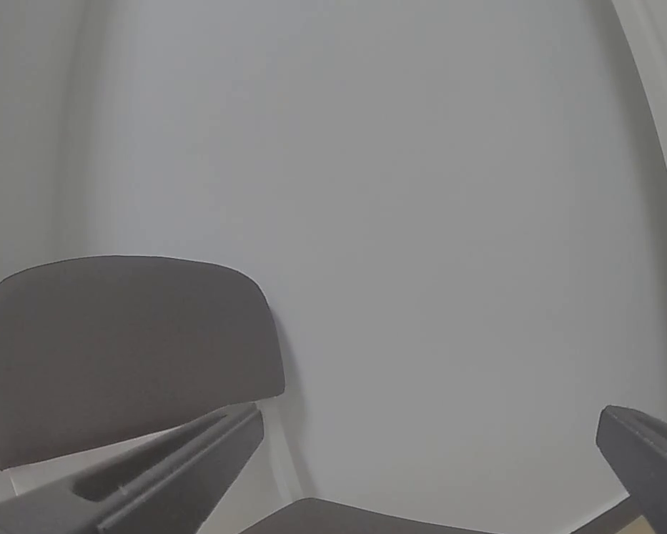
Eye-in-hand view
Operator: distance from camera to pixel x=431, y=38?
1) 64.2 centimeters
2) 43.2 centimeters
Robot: 1
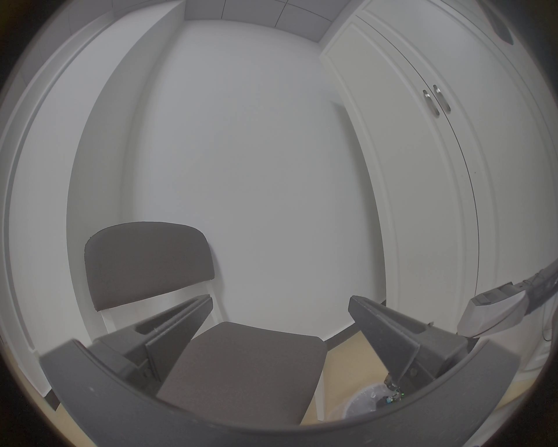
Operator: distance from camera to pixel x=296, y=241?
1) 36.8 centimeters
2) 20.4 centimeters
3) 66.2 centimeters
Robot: 3
